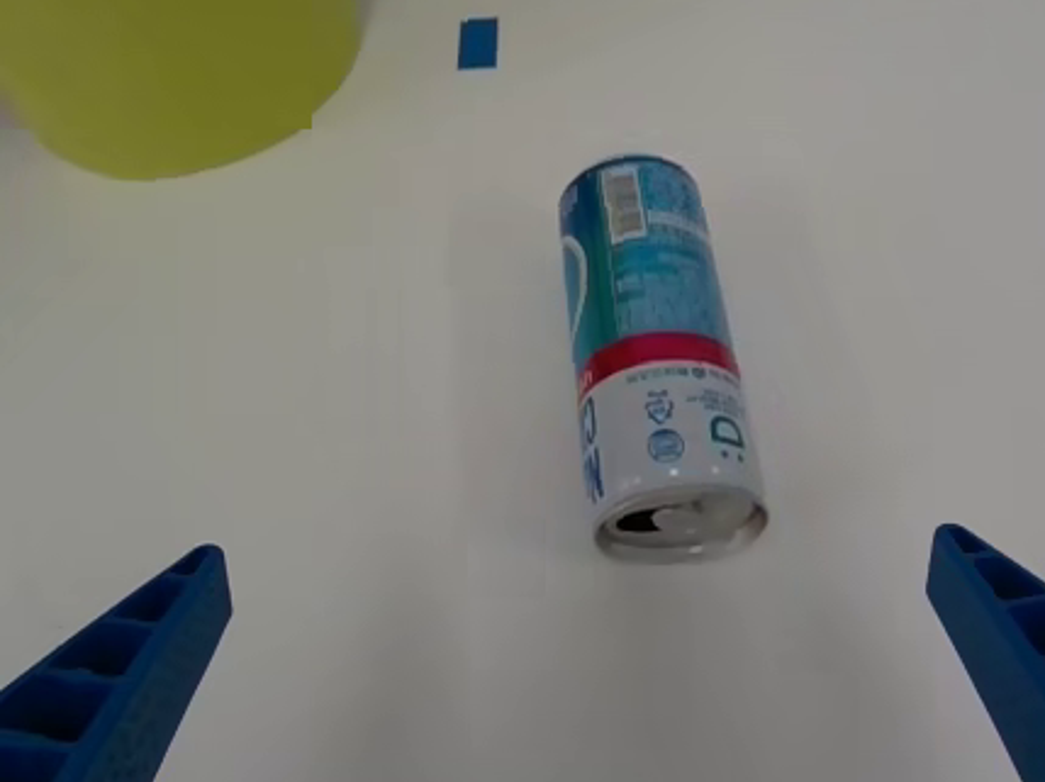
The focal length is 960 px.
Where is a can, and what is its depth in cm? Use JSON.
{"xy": [668, 444], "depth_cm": 26.7}
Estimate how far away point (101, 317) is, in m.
0.37
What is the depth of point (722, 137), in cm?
41.2
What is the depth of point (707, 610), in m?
0.29
